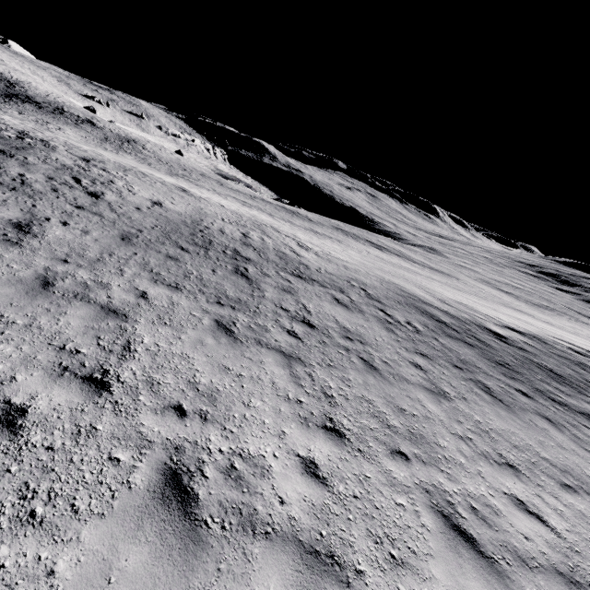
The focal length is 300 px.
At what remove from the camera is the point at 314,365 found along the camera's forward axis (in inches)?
287

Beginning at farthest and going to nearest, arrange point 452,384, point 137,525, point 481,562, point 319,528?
point 452,384 → point 481,562 → point 319,528 → point 137,525

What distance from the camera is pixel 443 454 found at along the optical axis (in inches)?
235

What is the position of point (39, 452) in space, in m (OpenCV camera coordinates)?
(-3.04, 1.86, 3.50)

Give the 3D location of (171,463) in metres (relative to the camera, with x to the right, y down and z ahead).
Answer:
(-1.63, 2.23, 3.91)

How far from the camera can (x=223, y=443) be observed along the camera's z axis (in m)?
4.45

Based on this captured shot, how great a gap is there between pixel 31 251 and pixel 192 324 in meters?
4.74

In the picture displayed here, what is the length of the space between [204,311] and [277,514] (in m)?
5.23

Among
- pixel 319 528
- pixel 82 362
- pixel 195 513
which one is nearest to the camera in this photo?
pixel 195 513

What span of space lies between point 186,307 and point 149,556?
5461mm

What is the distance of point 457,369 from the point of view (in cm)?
996

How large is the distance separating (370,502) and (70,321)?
6.22m

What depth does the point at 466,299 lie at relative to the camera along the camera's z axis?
23859 mm

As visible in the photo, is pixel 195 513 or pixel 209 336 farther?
pixel 209 336

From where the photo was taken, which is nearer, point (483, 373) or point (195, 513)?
point (195, 513)

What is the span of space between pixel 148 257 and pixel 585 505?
12.5 metres

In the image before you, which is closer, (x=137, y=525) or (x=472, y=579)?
(x=137, y=525)

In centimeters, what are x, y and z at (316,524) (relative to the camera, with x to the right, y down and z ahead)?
(28, 296, 381)

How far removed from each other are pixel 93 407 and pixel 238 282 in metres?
6.41

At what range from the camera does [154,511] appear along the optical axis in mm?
3340

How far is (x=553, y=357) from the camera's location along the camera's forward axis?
14930 mm

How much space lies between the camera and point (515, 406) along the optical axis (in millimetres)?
8938

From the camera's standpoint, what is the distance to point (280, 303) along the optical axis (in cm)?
991
